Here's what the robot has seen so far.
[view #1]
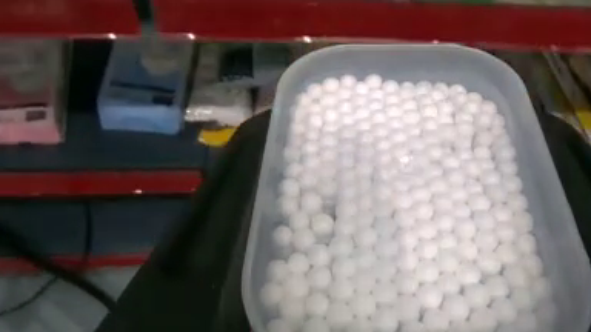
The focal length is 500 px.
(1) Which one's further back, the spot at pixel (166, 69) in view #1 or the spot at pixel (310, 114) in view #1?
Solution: The spot at pixel (166, 69) in view #1
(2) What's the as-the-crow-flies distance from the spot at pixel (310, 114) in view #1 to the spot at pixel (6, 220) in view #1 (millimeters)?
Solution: 1255 millimetres
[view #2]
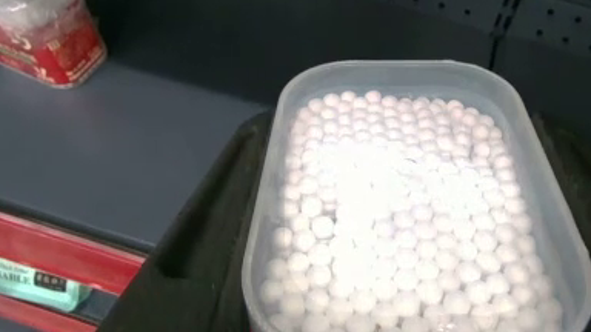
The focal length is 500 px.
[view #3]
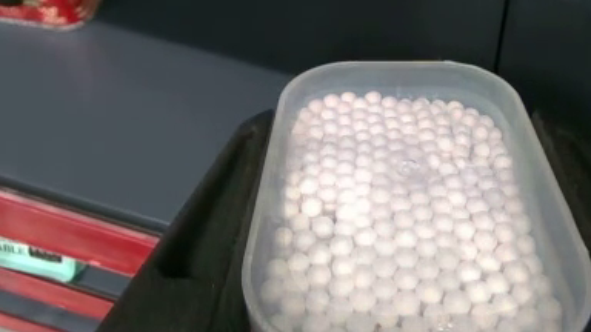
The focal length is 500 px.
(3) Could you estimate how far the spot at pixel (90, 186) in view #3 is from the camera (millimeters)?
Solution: 330 millimetres
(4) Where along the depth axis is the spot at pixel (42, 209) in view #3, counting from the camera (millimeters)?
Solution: 338 millimetres
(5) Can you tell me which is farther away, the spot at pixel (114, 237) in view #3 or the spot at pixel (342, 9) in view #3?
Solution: The spot at pixel (342, 9) in view #3
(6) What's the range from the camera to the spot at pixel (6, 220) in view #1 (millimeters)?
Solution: 1190 millimetres
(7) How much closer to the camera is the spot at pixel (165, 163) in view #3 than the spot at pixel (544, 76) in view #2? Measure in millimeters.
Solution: 98 millimetres
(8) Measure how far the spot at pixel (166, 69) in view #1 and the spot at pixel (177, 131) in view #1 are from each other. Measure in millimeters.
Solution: 98 millimetres
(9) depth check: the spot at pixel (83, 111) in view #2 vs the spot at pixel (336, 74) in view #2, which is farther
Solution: The spot at pixel (83, 111) in view #2
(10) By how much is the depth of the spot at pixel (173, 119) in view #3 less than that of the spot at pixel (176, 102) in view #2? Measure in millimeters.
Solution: 53 millimetres
